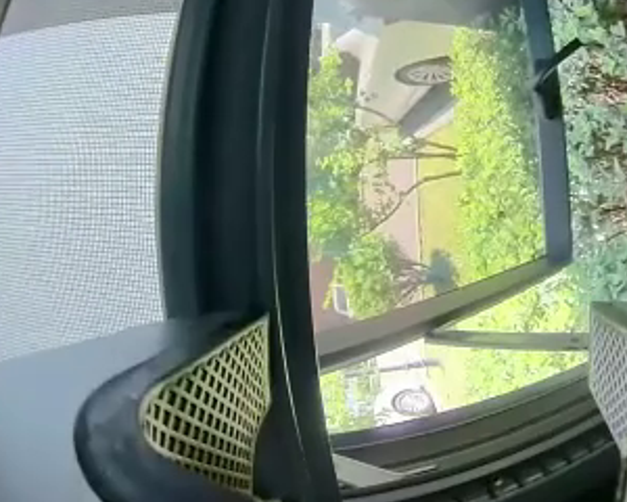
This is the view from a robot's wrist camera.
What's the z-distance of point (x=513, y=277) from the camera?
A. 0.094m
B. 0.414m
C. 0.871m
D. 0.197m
B. 0.414m
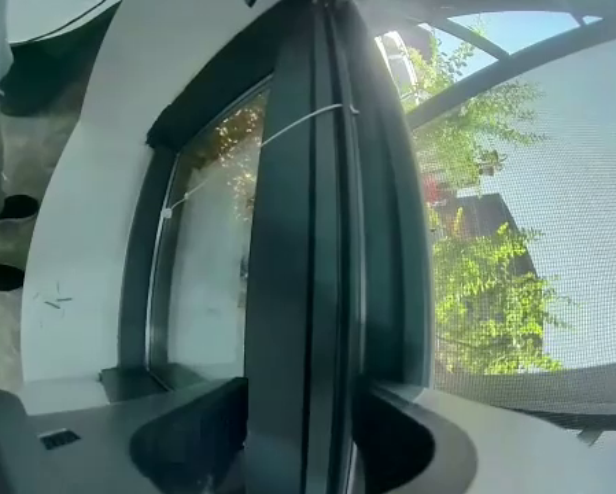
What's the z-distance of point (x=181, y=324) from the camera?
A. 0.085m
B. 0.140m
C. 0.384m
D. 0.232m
C. 0.384m
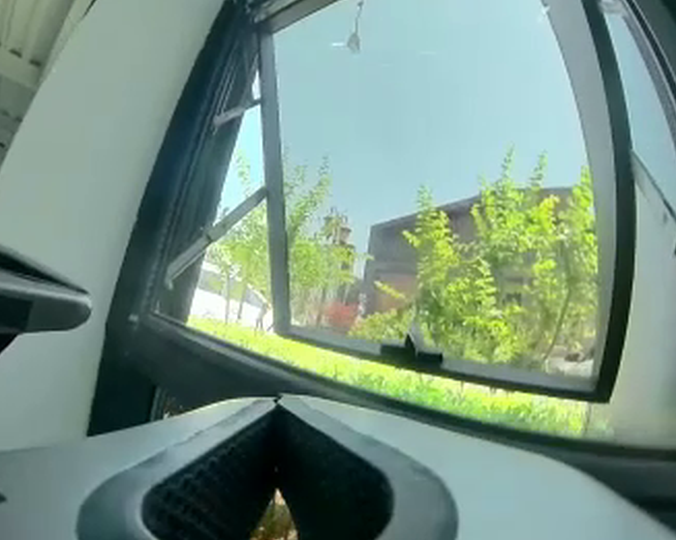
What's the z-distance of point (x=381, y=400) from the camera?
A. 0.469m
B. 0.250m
B. 0.250m
